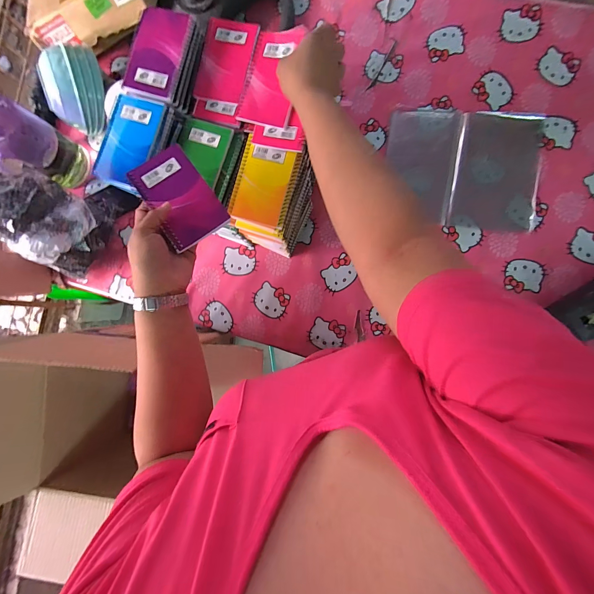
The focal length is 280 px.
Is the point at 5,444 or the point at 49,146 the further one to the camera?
the point at 49,146

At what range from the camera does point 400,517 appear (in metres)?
0.146

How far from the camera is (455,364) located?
0.591 ft

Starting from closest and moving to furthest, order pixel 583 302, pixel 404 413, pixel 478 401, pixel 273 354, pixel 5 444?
pixel 478 401 → pixel 404 413 → pixel 5 444 → pixel 583 302 → pixel 273 354

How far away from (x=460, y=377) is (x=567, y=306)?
57.7cm

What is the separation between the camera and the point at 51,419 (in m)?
0.553

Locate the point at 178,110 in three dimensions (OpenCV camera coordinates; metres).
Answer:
(-0.191, -0.300, 0.451)

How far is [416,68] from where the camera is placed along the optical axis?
635 mm

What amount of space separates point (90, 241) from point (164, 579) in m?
0.667

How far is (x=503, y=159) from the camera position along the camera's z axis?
23.89 inches

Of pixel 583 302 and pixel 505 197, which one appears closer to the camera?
pixel 583 302

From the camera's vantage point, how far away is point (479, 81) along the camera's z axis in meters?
0.619

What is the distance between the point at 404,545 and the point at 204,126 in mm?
548

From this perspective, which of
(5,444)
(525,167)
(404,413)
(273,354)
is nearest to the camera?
(404,413)

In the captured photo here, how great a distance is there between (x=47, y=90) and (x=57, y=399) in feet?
2.100

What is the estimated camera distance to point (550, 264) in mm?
601

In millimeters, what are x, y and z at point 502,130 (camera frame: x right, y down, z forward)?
(444, -360, 606)

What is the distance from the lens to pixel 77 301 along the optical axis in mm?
923

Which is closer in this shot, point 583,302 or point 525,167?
point 583,302

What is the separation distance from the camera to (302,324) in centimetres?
65.5

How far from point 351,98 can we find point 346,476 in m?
0.742

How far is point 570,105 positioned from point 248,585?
93.9 centimetres

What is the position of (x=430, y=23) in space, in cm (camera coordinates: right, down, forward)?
(29.9, -61.3, 62.8)
